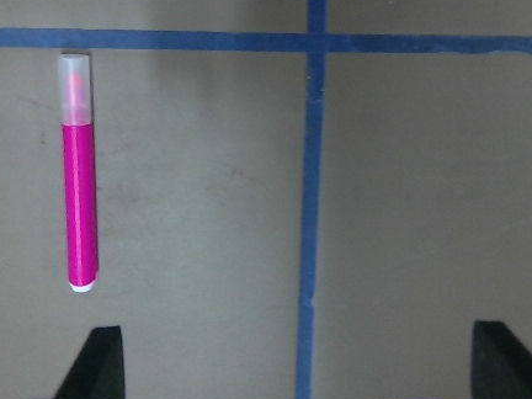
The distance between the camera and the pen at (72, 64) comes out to 293mm.
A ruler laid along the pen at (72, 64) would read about 134mm.
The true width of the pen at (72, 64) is 15mm.
